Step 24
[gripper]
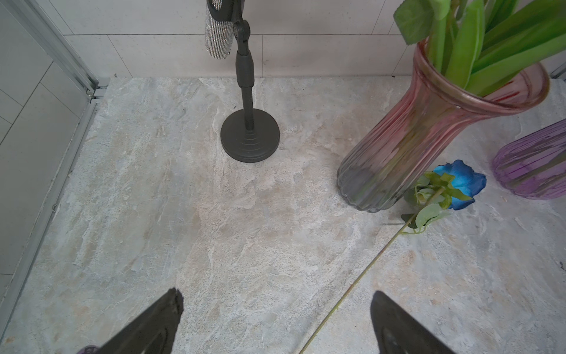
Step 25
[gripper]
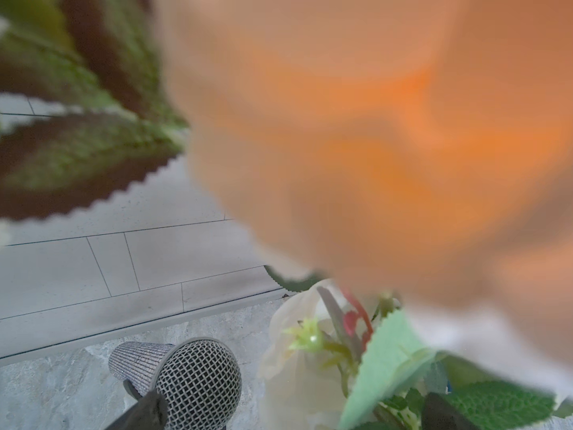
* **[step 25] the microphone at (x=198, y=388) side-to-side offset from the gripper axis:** 5 centimeters to the left.
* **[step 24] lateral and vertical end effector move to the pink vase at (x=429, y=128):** 15 centimeters to the right / 5 centimeters up.
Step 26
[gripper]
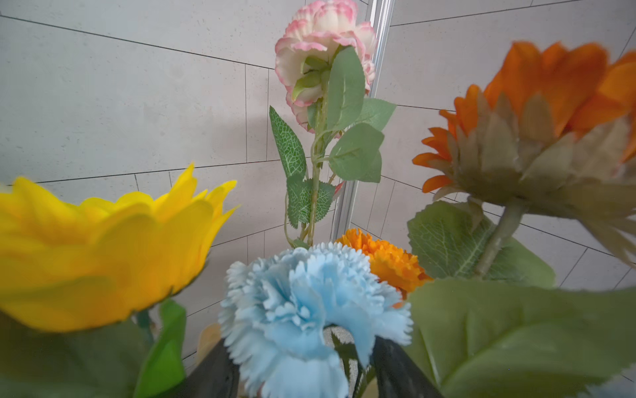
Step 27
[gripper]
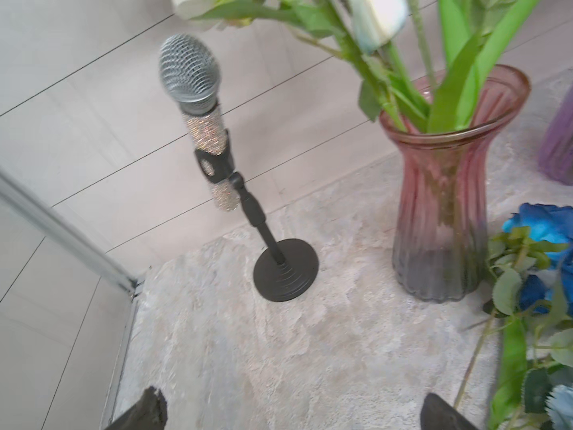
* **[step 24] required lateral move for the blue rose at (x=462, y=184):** Right.
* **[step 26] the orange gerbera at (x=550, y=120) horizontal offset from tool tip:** 8 centimeters to the right.
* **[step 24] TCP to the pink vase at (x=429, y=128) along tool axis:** 13 centimeters.
